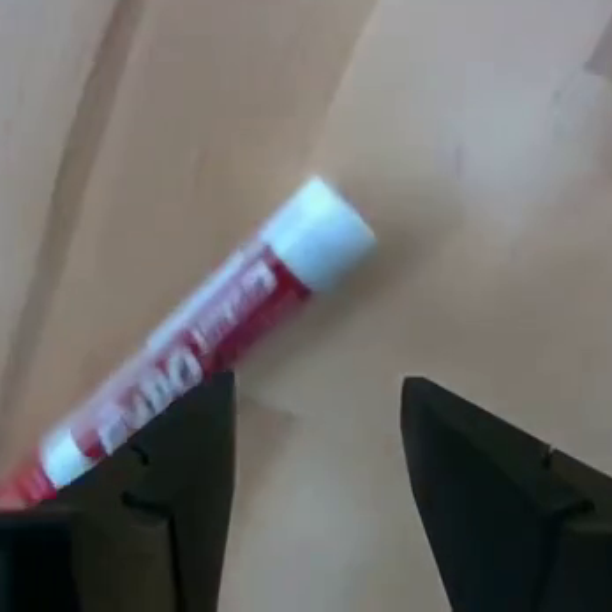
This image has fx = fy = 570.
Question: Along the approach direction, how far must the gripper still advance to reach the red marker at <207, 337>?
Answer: 0.5 inches

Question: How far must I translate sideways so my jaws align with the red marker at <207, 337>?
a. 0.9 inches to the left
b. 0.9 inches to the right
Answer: a

